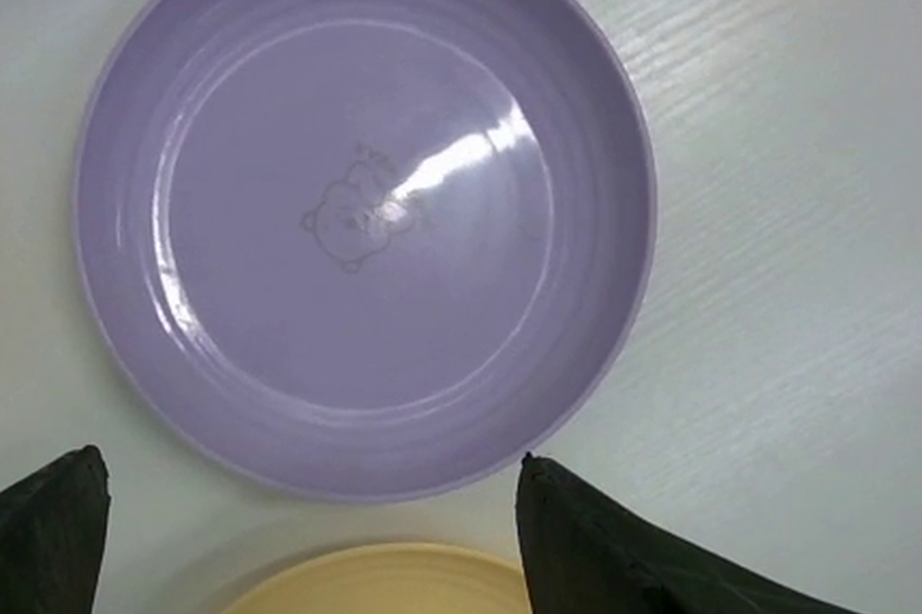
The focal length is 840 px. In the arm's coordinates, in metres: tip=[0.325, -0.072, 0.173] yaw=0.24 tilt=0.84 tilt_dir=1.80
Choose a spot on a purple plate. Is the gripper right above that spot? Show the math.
Purple plate: at (369, 210)
Where the gripper would land: (328, 408)
Error right in the picture ≈ 0.016 m
Error up in the picture ≈ 0.072 m
Picture right, in the arm's axes = (cos(yaw), sin(yaw)) = (cos(0.24), sin(0.24)) = (0.971, 0.238)
Picture up, in the arm's axes = (-sin(yaw), cos(yaw)) = (-0.238, 0.971)
Move = error right × picture right + error up × picture up = 0.016 × (0.971, 0.238) + 0.072 × (-0.238, 0.971) = (-0.002, 0.074) m
New position = tip + move = (0.325, -0.072) + (-0.002, 0.074) = (0.323, 0.002) m
Distance to move = √((-0.002)² + 0.074²) = 0.074 m
Lined up (within 0.02 m)? 0.074 ≥ 0.02, so no
